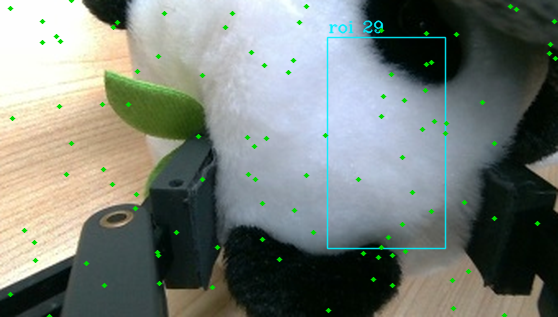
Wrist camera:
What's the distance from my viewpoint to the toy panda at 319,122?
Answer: around 7.6 cm
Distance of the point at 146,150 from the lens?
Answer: around 14.1 cm
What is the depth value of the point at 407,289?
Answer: around 14.4 cm
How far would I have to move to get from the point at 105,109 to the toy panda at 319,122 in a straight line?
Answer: around 10.4 cm
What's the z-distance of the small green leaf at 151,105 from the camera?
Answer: around 8.8 cm
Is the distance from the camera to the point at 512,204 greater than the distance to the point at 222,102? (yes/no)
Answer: no
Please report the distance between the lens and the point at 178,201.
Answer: around 7.2 cm
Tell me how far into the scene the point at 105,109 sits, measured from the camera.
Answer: around 14.5 cm
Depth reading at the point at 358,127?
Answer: around 7.6 cm
